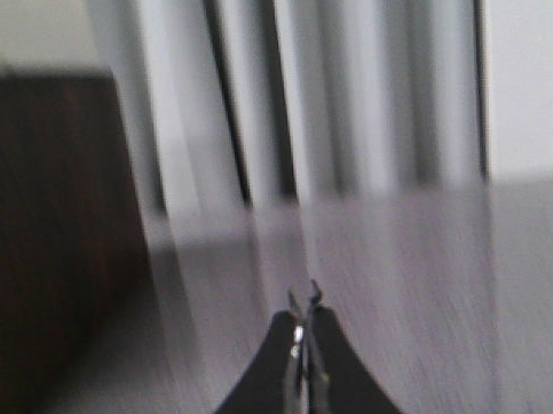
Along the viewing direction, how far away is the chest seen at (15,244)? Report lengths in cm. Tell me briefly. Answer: In camera coordinates, the chest seen at (15,244) has a depth of 31.5 centimetres.
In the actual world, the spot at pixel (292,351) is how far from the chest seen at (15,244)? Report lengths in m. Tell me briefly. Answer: The distance from the spot at pixel (292,351) to the chest seen at (15,244) is 0.263 metres.
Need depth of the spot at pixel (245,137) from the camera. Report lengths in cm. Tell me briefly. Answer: The depth of the spot at pixel (245,137) is 76.9 centimetres.
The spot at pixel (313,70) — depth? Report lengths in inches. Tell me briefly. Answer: Relative to the camera, the spot at pixel (313,70) sits at a depth of 29.0 inches.
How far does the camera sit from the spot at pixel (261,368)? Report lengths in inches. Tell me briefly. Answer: Relative to the camera, the spot at pixel (261,368) sits at a depth of 3.5 inches.
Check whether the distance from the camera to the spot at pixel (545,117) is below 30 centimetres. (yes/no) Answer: no
